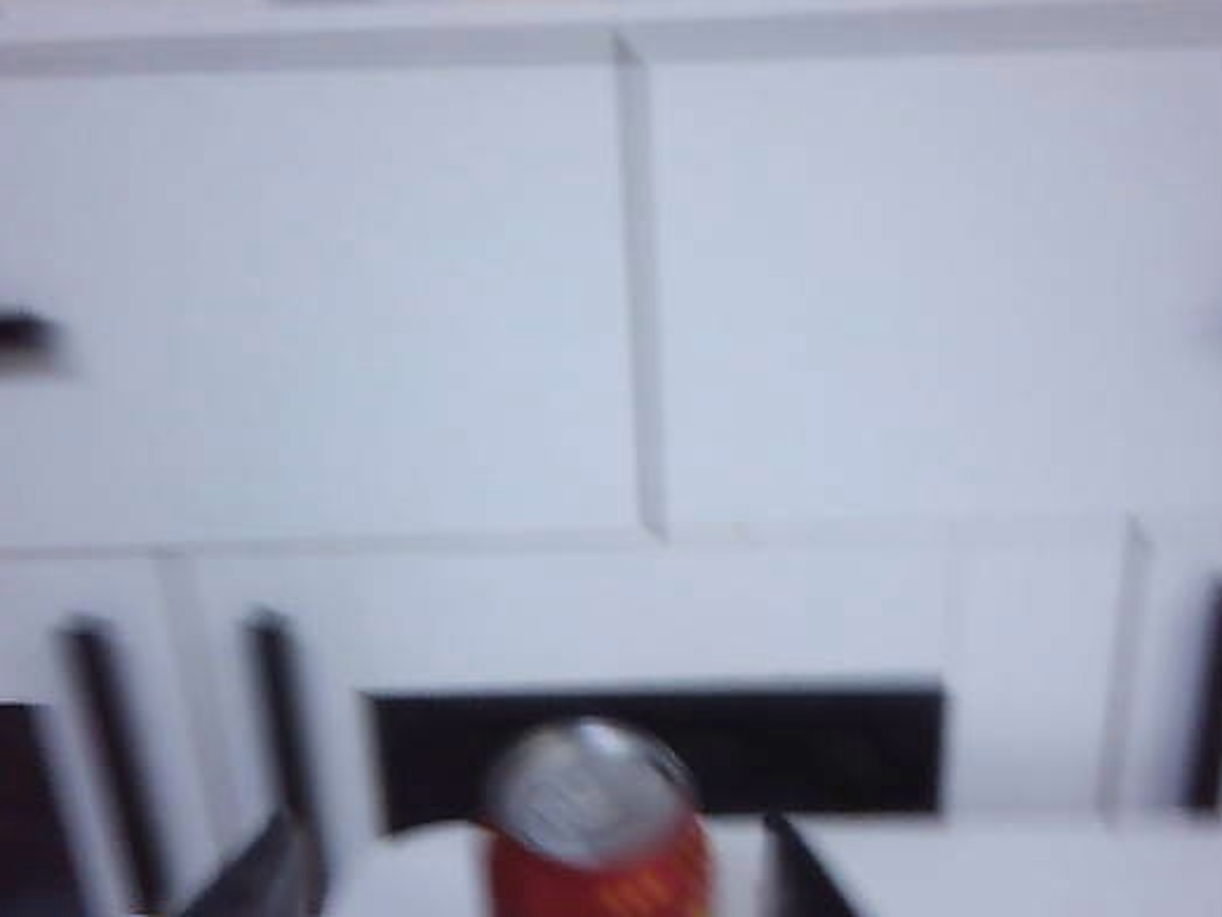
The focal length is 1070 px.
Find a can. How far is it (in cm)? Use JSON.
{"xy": [600, 878], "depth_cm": 27.1}
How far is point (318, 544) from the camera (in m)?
0.444
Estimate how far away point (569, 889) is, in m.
0.270
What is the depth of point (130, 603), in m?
0.454
